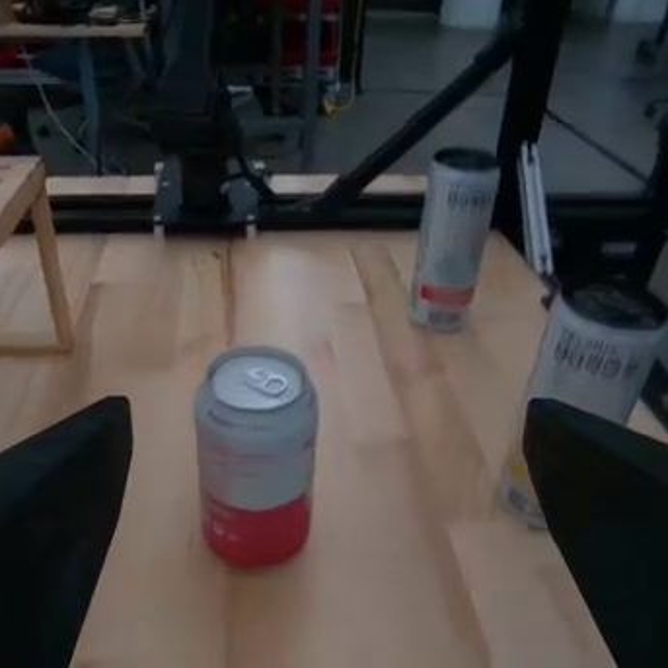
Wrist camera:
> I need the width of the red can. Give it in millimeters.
I'd estimate 61 mm.
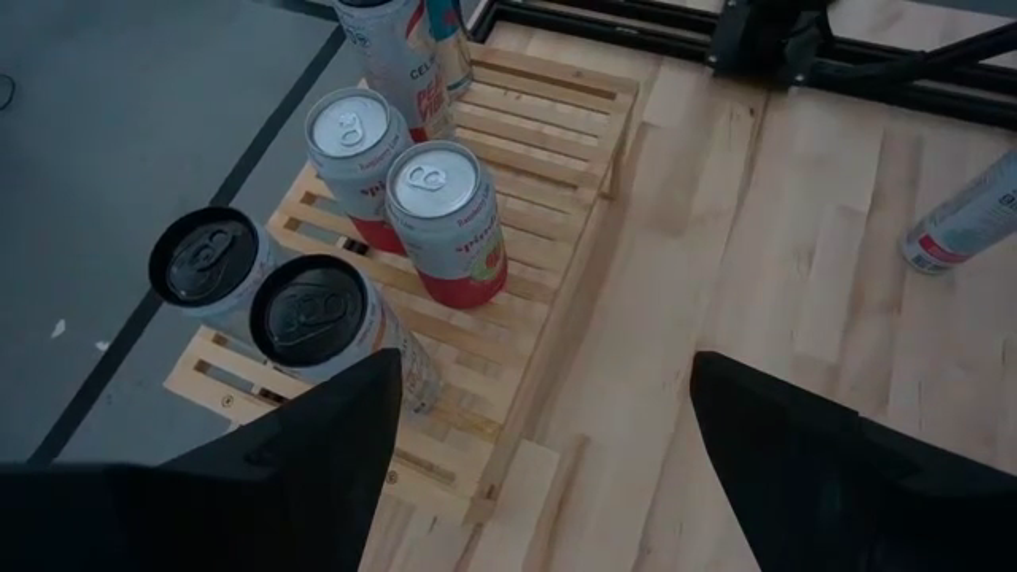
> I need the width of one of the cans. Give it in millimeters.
I'd estimate 61 mm.
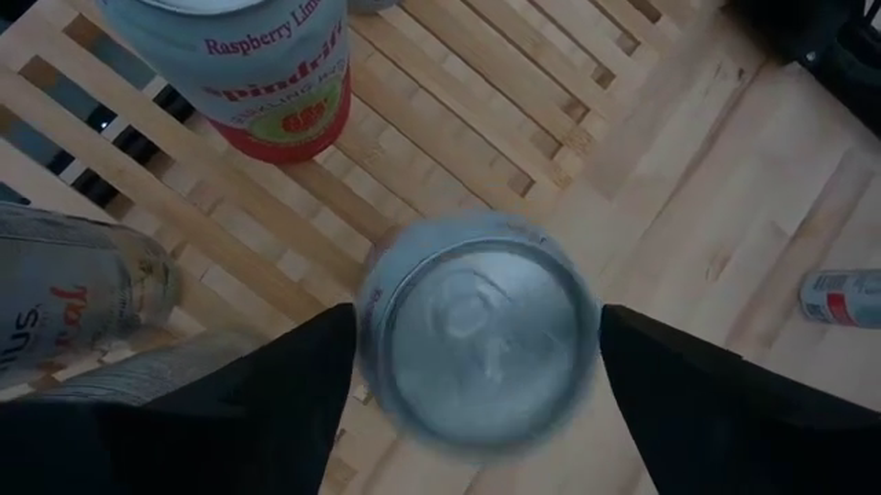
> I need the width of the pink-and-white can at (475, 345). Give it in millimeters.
I'd estimate 56 mm.
